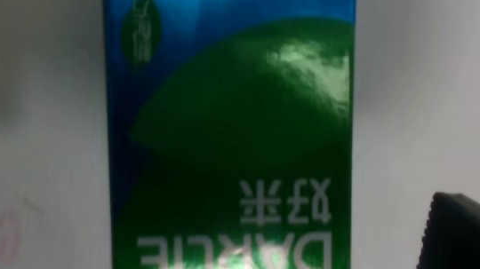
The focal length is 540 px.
What's the planar correction from the current tool axis to the box seen at [230, 107]? Give it in millimetres.
5 mm to the right; 28 mm up
How far to go forward till I'm level with the box seen at [230, 107]? Give it in millimetres.
6 mm
